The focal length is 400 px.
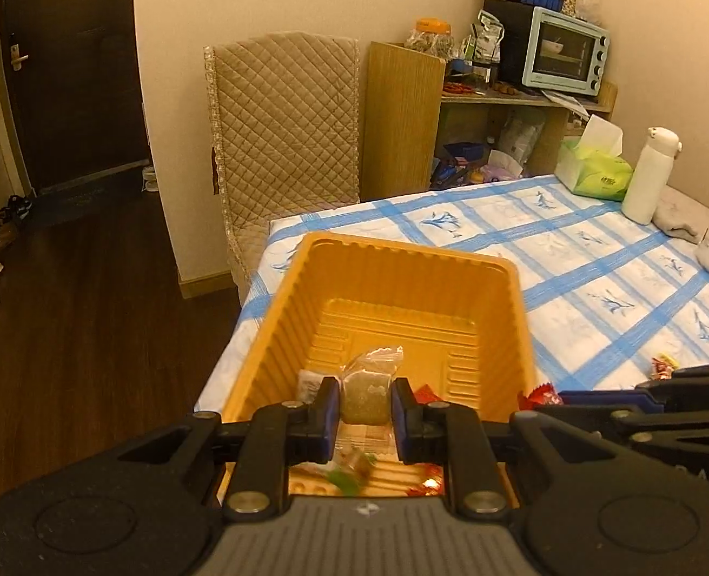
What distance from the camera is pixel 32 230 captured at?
6.151 feet

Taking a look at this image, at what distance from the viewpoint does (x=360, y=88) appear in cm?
126.9

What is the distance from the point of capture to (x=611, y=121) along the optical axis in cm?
129.4

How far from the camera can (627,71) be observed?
44.40 inches

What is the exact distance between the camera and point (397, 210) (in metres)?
0.58

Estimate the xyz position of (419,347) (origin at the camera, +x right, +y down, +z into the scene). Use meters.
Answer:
(0.062, 0.057, 0.382)

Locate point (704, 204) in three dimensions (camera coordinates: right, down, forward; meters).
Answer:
(1.242, -0.300, 1.005)

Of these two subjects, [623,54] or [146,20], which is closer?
[146,20]

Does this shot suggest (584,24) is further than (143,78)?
Yes

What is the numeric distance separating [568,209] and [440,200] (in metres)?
0.24

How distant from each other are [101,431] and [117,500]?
1311 millimetres

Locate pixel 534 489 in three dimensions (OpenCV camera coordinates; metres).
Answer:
(0.036, 0.041, 0.069)

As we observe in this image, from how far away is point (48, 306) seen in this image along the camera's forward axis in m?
1.42

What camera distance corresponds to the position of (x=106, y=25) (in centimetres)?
175.6

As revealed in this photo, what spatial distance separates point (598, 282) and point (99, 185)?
2.79 meters

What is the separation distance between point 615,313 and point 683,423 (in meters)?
0.40

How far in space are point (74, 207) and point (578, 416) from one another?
2.71m

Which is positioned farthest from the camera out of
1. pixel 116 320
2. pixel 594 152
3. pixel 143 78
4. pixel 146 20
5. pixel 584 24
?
pixel 116 320

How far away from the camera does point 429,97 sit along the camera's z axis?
0.99 m

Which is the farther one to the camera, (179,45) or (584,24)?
(584,24)

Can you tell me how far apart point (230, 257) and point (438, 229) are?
79.2cm

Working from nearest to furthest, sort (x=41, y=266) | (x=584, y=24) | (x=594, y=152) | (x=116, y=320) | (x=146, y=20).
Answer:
(x=594, y=152)
(x=146, y=20)
(x=584, y=24)
(x=116, y=320)
(x=41, y=266)

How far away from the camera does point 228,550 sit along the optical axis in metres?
0.05
